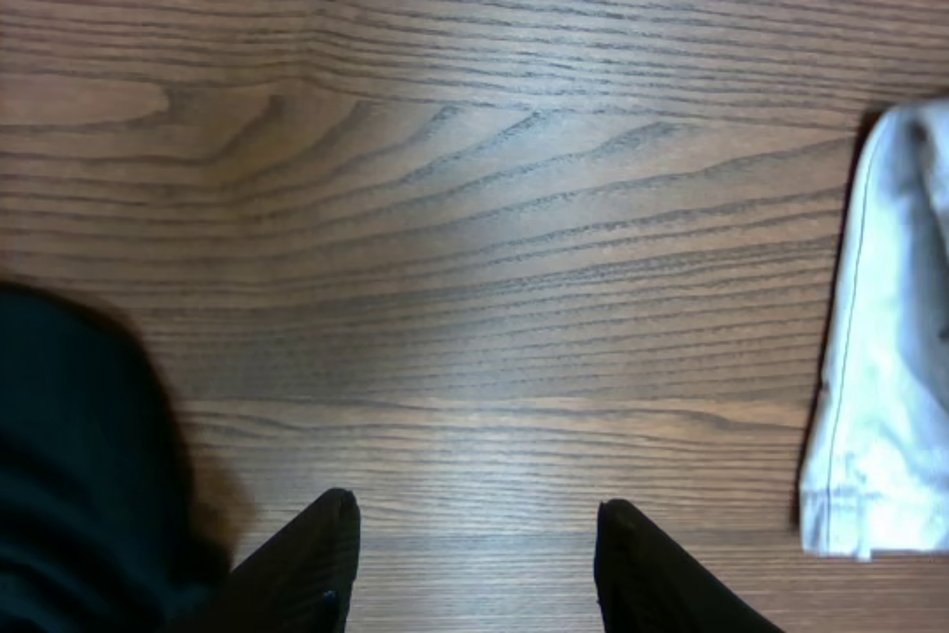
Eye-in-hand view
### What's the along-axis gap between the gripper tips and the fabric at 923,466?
14.8 cm.

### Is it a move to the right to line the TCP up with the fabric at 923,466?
Yep.

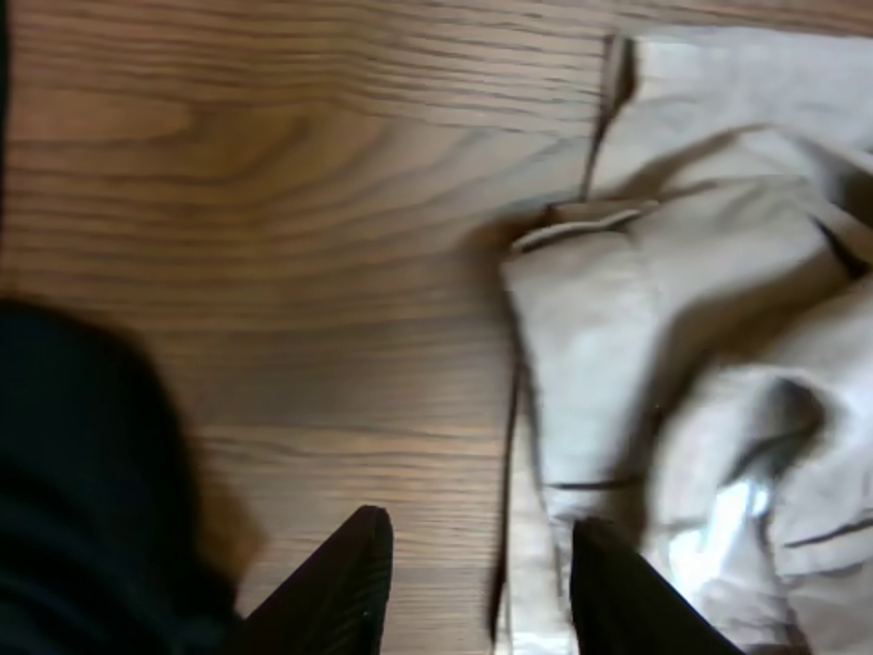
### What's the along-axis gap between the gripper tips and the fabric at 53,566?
9.0 cm.

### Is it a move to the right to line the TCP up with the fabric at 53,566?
Nope.

